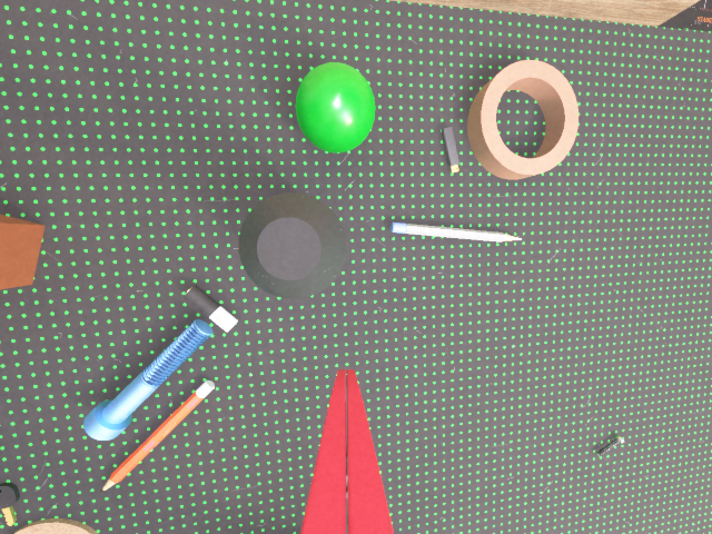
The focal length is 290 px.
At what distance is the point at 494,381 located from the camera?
33.0 centimetres

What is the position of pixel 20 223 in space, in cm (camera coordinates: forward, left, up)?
(22.6, 26.5, 3.5)

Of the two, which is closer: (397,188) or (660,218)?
(397,188)

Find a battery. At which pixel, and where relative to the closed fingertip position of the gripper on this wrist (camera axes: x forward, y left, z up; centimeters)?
[210, 308], offset (9.8, 12.6, 2.2)

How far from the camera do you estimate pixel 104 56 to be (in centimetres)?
23.9

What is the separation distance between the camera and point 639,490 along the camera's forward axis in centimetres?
38.2

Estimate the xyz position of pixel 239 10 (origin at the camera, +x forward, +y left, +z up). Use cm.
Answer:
(25.2, 10.2, 22.6)

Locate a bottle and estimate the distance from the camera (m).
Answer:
(293, 245), 0.136 m

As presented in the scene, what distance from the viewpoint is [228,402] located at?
28.3 centimetres

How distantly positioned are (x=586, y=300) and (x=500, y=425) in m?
0.180

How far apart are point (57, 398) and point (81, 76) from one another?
281 millimetres

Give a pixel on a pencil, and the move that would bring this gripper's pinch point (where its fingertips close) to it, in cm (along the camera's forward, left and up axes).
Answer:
(451, 233), offset (13.3, -10.3, 9.5)

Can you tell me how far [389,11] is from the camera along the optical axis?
272 millimetres

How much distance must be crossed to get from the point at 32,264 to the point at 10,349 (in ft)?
0.260

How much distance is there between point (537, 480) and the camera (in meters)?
0.353

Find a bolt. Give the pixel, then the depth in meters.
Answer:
(144,385), 0.245 meters

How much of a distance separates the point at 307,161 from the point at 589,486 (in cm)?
52.5

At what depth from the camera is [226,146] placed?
260mm

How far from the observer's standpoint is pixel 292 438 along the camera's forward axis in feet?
0.974

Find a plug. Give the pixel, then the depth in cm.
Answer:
[451, 149], 28.8 cm

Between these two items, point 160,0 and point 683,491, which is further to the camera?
point 683,491

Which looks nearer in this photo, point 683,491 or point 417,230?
point 417,230

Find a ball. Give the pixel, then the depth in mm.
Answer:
[335,107], 211 mm
